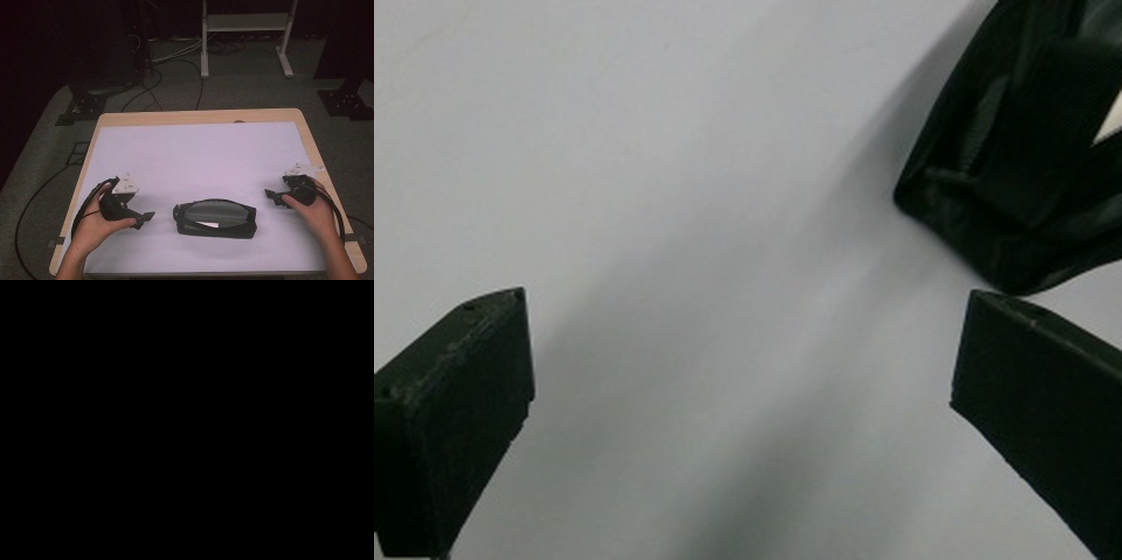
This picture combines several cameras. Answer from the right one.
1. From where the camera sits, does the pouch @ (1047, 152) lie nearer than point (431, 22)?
Yes
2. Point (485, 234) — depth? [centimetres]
18.2
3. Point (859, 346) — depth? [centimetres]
17.3
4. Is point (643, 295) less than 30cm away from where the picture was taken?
Yes
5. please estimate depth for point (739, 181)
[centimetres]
19.6
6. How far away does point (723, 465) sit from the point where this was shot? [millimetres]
156
